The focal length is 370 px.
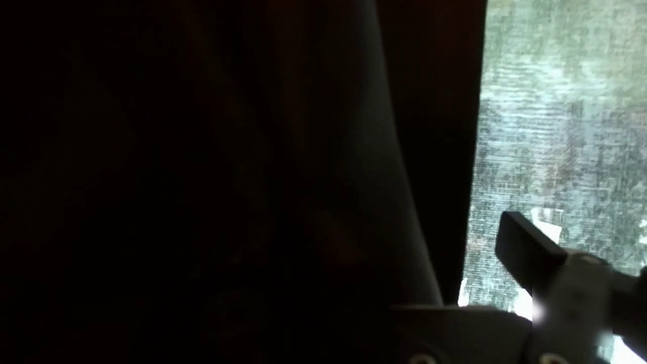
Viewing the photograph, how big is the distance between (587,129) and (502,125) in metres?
0.06

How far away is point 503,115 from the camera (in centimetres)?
28.9

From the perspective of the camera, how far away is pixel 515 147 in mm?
290

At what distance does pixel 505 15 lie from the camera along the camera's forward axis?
28.2 centimetres

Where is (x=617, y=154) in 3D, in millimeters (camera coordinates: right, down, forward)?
(220, -22, 280)

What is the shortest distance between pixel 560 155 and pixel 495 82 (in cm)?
7.5

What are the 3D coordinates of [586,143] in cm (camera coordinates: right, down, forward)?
(19.8, -3.0, 28.3)

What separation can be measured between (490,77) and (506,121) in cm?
3.7

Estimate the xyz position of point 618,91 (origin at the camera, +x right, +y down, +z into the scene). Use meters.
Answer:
(0.215, -0.068, 0.272)

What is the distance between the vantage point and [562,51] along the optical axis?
27.6 centimetres

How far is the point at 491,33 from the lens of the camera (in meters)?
0.29

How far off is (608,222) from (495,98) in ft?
0.42

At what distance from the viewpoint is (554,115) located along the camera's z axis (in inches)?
11.11

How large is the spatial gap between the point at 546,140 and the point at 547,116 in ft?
0.06

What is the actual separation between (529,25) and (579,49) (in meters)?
0.04

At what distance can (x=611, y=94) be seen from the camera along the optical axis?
27.6 cm

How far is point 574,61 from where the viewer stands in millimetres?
275

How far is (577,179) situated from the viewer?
0.939 ft
